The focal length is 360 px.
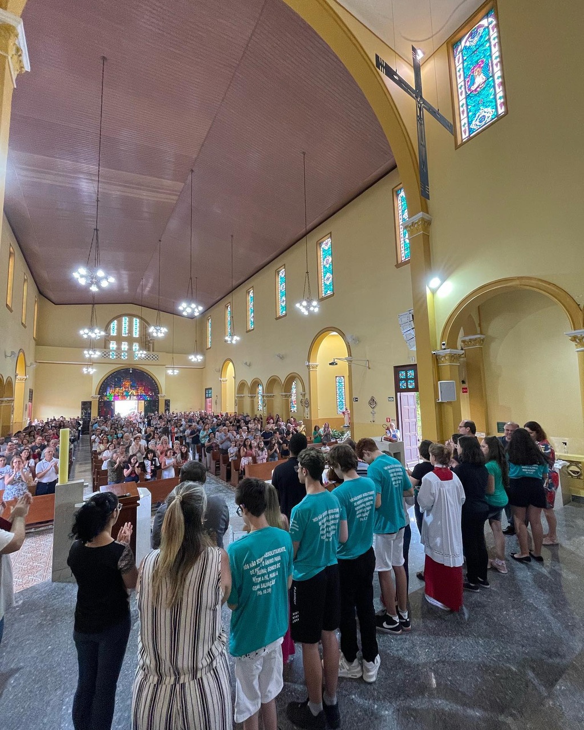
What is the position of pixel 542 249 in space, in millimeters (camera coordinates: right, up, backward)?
(4102, 1894, -5832)

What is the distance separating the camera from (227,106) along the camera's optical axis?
27.1 ft

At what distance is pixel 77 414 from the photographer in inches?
806

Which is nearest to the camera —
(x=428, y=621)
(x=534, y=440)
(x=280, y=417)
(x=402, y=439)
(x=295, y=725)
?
(x=295, y=725)

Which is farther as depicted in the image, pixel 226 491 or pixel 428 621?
pixel 226 491

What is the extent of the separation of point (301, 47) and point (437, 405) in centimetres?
754

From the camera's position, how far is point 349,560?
88.1 inches

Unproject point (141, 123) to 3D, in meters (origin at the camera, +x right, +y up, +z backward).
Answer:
(-3.54, 5.69, -8.38)

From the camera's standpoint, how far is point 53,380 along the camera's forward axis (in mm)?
19891

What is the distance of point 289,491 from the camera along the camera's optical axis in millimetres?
2838

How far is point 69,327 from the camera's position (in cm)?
2069

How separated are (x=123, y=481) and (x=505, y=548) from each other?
5.58 meters

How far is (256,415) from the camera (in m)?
17.1

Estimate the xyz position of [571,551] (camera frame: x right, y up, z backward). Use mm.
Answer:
(3075, -2051, -3916)

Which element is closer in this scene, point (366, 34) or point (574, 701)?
point (574, 701)

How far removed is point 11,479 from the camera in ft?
15.9

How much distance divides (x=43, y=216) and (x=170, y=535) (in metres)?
13.8

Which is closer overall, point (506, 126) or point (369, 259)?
point (506, 126)

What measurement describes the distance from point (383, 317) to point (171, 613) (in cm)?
950

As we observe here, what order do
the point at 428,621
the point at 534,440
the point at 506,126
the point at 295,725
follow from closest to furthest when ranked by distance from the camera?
the point at 295,725 < the point at 428,621 < the point at 534,440 < the point at 506,126

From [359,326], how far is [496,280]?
15.6 feet

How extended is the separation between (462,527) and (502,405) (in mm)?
5823

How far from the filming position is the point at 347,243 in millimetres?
11344
